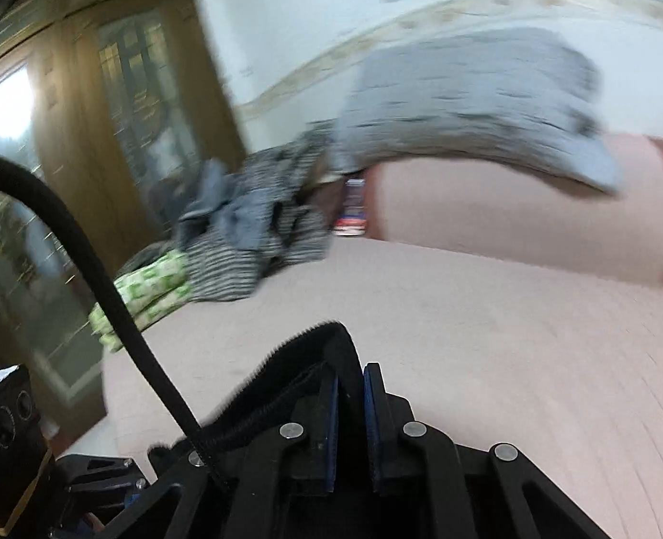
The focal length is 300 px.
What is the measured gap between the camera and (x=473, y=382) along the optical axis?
0.259 m

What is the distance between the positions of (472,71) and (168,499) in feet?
2.171

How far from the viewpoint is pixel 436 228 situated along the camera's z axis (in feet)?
1.941

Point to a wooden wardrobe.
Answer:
(79, 125)

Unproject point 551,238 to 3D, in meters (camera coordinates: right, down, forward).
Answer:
(0.381, -0.064, 0.408)

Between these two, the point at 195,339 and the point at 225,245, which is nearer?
the point at 195,339

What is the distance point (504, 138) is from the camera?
0.414 metres

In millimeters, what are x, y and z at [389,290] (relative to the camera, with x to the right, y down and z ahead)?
(93, 33, 462)

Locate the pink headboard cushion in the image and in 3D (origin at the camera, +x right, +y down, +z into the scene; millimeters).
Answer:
(510, 210), at (320, -114, 457)

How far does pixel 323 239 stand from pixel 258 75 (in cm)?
101.4

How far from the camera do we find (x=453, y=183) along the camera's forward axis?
0.536m

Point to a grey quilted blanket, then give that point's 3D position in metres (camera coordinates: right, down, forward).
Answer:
(466,100), at (0.240, -0.316, 0.435)

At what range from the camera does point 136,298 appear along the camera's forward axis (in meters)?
0.574

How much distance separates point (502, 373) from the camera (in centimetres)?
25.4

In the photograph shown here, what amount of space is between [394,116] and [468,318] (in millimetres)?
456

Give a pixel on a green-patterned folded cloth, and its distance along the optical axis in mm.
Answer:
[147,287], 593 mm

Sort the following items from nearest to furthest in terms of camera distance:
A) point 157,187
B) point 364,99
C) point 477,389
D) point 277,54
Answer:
point 477,389, point 364,99, point 277,54, point 157,187

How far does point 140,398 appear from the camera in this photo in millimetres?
384

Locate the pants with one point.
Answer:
(309,349)

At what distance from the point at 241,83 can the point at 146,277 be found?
1.171 m

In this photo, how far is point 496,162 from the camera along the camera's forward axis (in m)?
0.465

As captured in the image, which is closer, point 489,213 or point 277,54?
point 489,213
